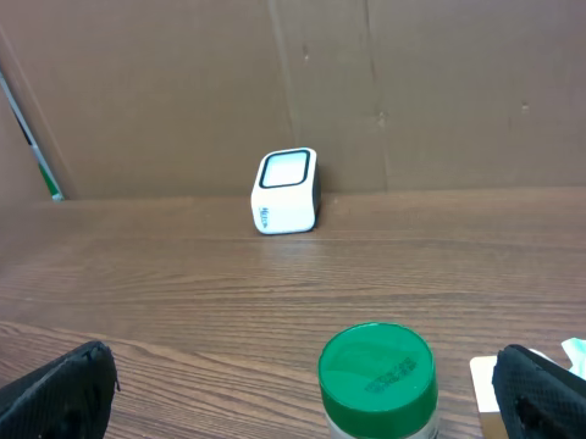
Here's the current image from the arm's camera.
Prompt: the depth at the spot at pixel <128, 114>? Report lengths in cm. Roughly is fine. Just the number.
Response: 81

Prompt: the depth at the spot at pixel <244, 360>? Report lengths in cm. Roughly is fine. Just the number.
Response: 36

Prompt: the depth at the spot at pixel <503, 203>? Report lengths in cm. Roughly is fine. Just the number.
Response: 52

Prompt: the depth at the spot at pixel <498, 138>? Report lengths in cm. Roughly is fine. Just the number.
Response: 53

